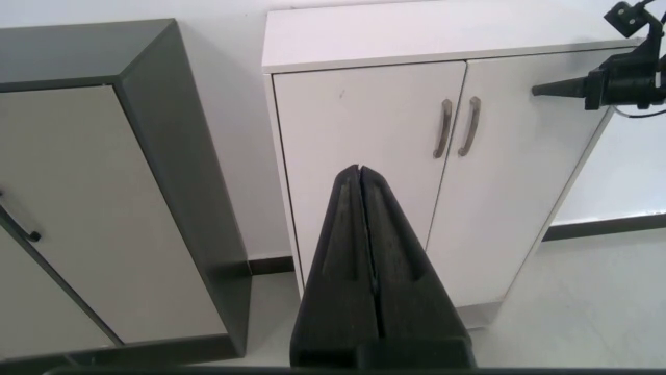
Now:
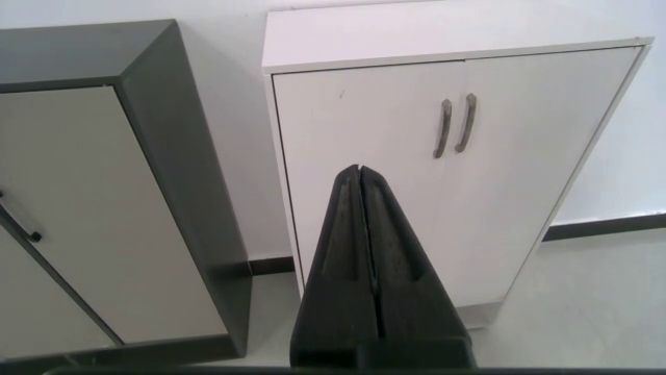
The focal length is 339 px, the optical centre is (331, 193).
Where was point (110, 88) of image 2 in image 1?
[110, 87]
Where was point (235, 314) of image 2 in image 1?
[235, 313]
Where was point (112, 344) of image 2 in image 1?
[112, 344]
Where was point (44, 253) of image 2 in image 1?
[43, 253]
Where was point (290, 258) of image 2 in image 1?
[290, 258]
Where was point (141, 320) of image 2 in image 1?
[140, 320]
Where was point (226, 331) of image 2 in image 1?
[225, 331]
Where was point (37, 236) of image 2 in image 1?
[37, 236]
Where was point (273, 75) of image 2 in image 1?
[273, 75]
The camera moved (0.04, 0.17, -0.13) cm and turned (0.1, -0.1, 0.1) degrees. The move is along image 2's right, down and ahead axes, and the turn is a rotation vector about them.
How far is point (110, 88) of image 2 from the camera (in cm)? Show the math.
Same point in image 1: (110, 87)
Lens distortion: small
With the camera's turn undone = (110, 87) rotated by (-0.1, 0.1, -0.1) degrees = (111, 88)
Shift in x = 111 - 110 = 1 px, too small to triangulate
Depth ~ 42.1 cm
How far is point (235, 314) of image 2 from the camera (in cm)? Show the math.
Same point in image 1: (235, 313)
Lens distortion: small
With the camera's turn undone = (235, 313) rotated by (-0.1, 0.1, -0.1) degrees = (236, 314)
Shift in x = 236 - 235 = 1 px, too small to triangulate
Depth ~ 86.4 cm
